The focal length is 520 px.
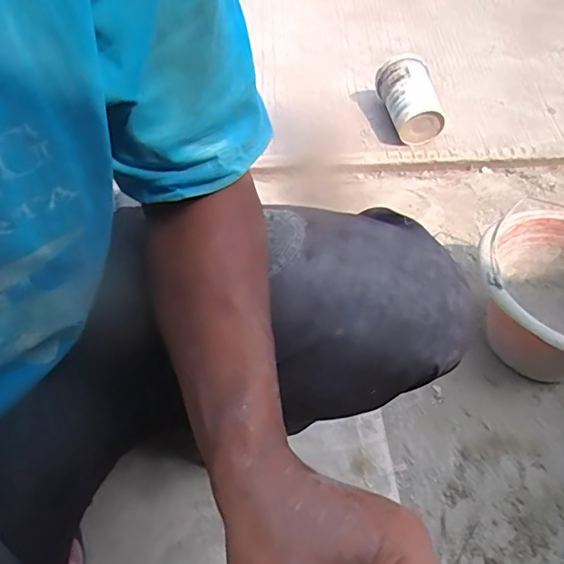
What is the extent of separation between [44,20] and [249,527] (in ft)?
0.718

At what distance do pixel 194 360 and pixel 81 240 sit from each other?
0.290ft

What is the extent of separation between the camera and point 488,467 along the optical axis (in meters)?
0.669

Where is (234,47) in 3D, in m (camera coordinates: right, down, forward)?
(-0.027, -0.135, 0.303)

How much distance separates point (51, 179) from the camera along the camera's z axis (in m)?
0.255

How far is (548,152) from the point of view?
3.363 feet

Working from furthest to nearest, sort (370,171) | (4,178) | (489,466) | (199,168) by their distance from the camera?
(370,171) > (489,466) > (199,168) > (4,178)

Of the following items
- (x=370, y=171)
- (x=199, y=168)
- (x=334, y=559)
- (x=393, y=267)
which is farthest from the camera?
(x=370, y=171)

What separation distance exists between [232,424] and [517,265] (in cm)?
67.0

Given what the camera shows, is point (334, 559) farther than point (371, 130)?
No

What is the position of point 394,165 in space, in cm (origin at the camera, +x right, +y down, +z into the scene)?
(22.4, -23.0, 101.0)

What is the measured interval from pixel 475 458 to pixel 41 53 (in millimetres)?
664

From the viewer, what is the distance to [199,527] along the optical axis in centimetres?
61.2

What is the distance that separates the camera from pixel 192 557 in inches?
23.35

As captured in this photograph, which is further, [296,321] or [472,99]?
[472,99]

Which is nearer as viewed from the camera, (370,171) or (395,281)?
(395,281)

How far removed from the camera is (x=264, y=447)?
0.242m

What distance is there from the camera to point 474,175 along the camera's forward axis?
990mm

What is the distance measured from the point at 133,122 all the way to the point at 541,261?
0.694 m

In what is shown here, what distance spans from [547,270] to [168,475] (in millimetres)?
617

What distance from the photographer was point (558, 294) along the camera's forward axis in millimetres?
778

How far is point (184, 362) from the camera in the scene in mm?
299

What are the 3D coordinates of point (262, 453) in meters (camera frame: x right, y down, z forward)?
(-0.008, 0.077, 0.239)
